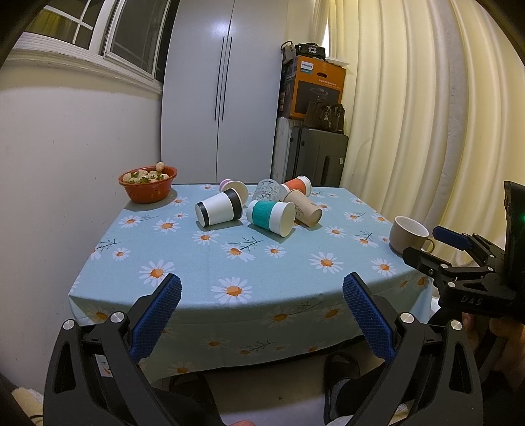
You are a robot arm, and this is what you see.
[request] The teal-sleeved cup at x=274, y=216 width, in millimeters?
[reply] About 61 millimeters.
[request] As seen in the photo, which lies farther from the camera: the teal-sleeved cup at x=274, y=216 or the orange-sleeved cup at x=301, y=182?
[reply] The orange-sleeved cup.
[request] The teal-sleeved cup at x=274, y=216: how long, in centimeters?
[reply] About 10.5 centimeters.
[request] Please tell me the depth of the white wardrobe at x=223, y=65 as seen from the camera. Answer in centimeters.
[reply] About 129.9 centimeters.
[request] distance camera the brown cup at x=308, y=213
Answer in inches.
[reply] About 18.1 inches.
